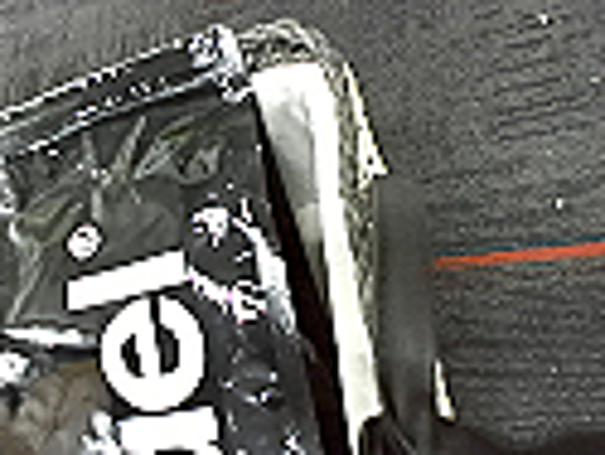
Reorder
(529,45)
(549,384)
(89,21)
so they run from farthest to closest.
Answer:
(89,21) > (529,45) > (549,384)

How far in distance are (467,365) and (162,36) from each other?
18.10 inches

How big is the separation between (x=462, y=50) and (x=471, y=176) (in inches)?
4.24

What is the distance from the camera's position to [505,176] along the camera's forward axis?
0.293m

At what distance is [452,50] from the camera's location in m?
0.335

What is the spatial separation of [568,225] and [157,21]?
475 millimetres

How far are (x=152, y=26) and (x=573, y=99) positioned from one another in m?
0.445

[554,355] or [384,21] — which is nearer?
[554,355]

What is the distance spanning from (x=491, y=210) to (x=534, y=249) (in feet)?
0.129

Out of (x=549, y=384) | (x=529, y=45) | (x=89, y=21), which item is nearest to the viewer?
(x=549, y=384)

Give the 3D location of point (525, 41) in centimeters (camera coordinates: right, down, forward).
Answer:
(17.0, -14.2, 31.1)

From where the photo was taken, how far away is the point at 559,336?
0.841 ft

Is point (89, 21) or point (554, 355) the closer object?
point (554, 355)

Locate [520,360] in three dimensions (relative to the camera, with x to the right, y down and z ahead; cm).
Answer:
(14.1, 8.6, 26.2)

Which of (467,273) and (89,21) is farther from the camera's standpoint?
(89,21)

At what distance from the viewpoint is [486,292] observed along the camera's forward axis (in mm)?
281

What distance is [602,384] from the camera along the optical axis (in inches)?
9.47

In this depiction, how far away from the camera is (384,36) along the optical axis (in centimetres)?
36.5

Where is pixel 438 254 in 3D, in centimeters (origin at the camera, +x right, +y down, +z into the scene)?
(9.9, 1.9, 30.1)

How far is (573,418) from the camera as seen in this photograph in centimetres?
24.2

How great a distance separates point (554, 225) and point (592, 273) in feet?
0.126

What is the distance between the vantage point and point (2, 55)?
620 millimetres

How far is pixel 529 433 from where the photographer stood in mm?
250
